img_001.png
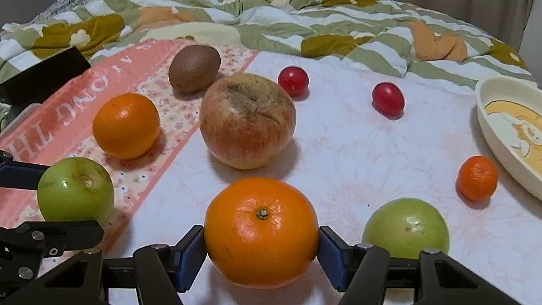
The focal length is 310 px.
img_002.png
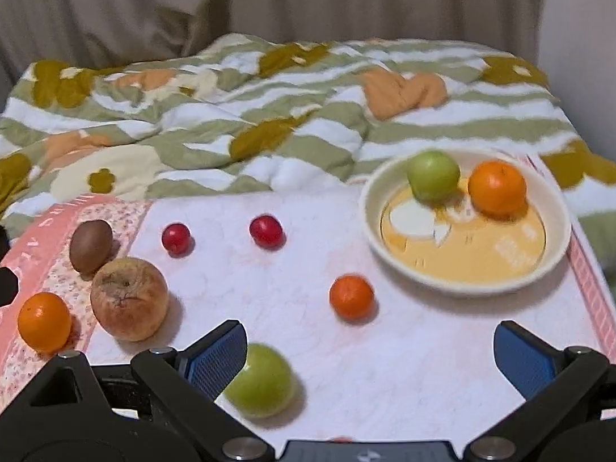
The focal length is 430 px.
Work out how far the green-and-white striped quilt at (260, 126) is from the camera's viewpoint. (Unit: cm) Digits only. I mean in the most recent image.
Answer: 88.5
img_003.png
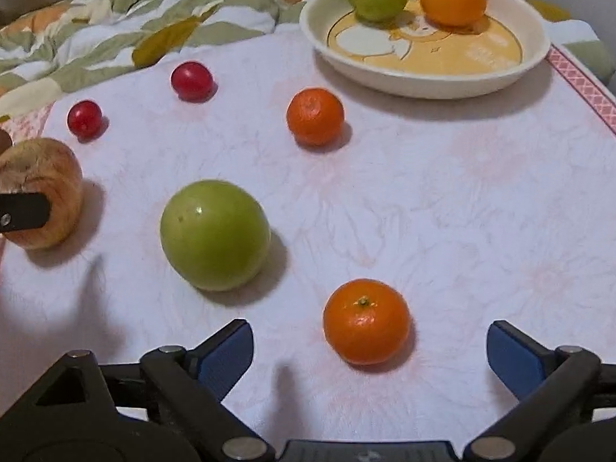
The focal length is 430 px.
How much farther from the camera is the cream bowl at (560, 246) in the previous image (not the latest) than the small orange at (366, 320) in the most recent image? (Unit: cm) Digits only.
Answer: 17.5
